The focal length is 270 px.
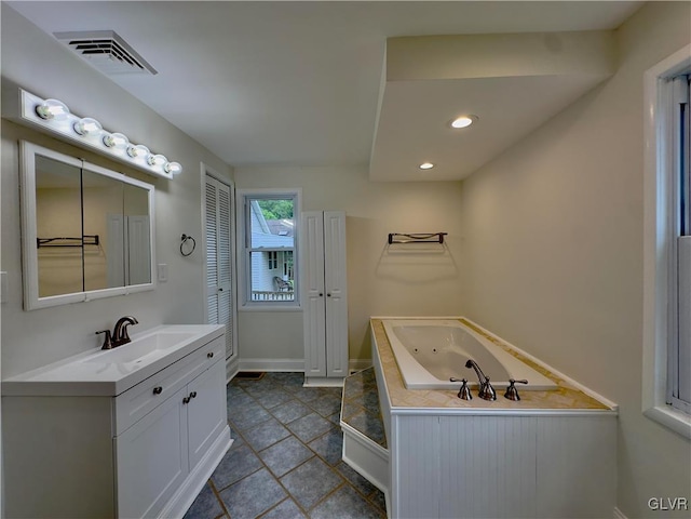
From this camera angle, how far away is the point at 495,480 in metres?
1.28

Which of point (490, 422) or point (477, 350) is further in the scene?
point (477, 350)

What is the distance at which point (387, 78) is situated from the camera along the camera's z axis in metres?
1.26

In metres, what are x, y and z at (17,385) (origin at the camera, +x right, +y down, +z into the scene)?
(-1.30, 0.50, 1.06)

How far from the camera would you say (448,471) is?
129 centimetres

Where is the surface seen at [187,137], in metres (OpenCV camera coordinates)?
(-1.37, -1.05, 2.32)

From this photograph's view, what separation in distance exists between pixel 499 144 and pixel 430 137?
0.57 m

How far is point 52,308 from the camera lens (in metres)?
1.25

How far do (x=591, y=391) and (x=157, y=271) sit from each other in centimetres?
271

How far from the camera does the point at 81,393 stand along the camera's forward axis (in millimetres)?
1065

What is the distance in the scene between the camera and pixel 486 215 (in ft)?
8.16

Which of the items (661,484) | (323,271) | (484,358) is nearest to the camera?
(661,484)

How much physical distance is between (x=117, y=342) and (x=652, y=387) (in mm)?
2543

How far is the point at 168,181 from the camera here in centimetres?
207

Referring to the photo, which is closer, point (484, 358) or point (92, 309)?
point (92, 309)

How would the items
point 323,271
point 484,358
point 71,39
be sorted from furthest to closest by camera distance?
point 323,271, point 484,358, point 71,39

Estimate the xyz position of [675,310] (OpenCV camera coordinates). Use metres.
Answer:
(1.27, 0.20, 1.04)

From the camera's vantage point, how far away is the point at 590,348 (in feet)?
4.52

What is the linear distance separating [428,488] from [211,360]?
4.65ft

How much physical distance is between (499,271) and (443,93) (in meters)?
1.54

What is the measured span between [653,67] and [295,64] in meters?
1.58

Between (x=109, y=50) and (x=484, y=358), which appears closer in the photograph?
(x=109, y=50)

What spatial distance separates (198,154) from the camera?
247 cm
